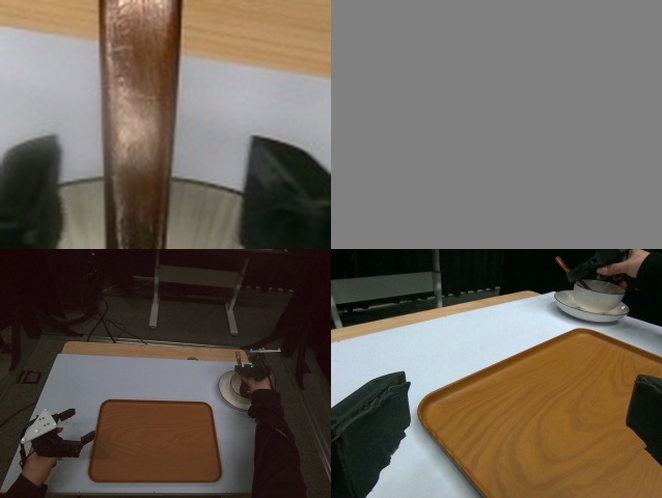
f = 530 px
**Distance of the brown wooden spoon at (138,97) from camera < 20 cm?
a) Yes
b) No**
a)

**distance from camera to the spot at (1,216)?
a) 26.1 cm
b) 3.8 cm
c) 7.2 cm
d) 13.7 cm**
c)

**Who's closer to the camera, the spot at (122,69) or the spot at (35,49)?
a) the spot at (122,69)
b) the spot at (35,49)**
a)

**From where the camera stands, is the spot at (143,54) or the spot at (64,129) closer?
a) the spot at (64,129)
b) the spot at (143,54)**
b)

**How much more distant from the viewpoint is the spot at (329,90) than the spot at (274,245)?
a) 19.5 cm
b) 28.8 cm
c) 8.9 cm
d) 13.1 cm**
d)

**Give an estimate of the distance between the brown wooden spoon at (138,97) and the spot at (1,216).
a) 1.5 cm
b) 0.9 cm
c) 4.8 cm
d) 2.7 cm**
d)

